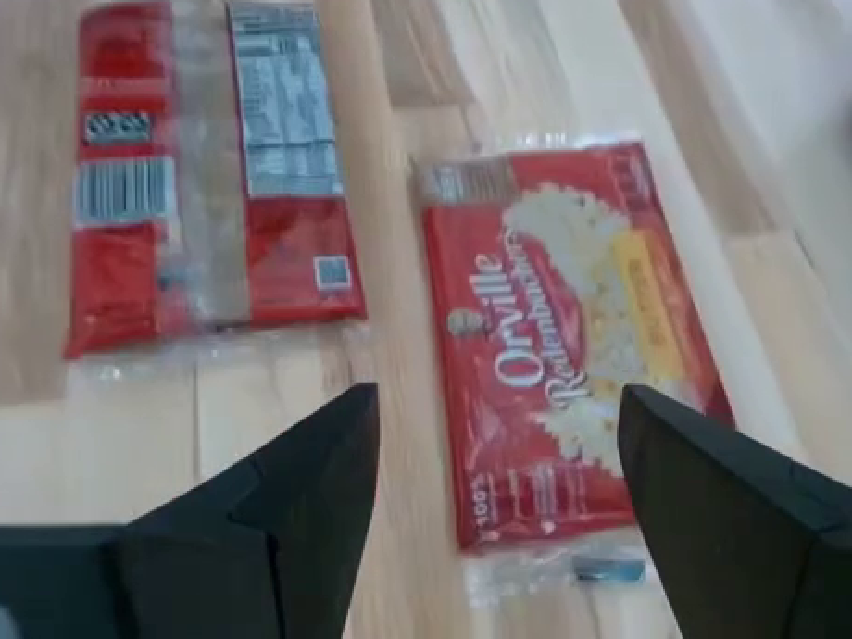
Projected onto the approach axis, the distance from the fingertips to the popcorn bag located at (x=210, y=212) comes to 139 mm.
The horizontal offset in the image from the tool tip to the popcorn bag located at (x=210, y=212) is 105 mm to the left.
